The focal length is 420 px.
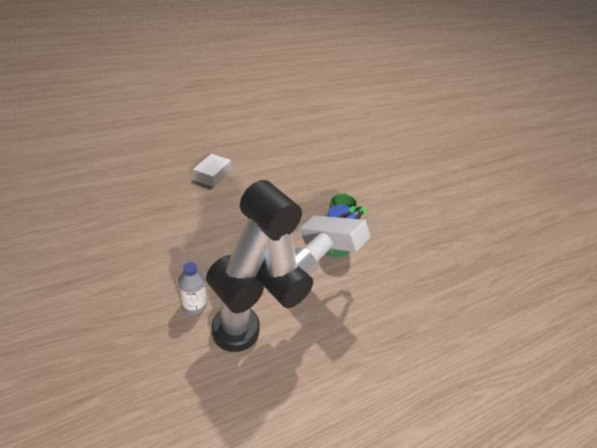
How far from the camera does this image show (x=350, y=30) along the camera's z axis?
8.829ft

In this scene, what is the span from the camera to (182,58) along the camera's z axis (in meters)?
2.124

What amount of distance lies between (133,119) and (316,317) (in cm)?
112.1

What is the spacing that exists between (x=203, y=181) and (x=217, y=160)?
0.092 metres

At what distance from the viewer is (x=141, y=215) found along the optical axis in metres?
1.234

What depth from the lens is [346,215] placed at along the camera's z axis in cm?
101.8

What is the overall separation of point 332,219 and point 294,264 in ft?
0.610

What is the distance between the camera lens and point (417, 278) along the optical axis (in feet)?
3.738

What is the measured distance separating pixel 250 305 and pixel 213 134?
3.049 feet

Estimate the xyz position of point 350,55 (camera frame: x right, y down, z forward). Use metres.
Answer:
(0.289, -0.936, 2.353)

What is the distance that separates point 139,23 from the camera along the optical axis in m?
2.458

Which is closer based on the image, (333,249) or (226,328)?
(226,328)

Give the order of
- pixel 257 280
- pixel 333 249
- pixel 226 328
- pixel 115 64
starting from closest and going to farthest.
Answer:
pixel 257 280
pixel 226 328
pixel 333 249
pixel 115 64

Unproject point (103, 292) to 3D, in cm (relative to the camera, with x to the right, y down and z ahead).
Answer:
(-47.0, 16.4, 101.9)

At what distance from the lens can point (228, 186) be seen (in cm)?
137.2

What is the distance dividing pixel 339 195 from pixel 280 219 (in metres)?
0.538

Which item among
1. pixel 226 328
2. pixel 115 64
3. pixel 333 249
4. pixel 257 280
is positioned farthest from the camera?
pixel 115 64

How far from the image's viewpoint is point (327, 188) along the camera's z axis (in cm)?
140.8

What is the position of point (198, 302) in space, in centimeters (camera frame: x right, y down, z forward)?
(-22.9, 17.9, 97.1)

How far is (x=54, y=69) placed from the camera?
1.907m

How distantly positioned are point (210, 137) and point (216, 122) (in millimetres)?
110

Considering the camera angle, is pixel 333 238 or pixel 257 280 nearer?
pixel 257 280

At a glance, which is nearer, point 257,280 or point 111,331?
point 257,280
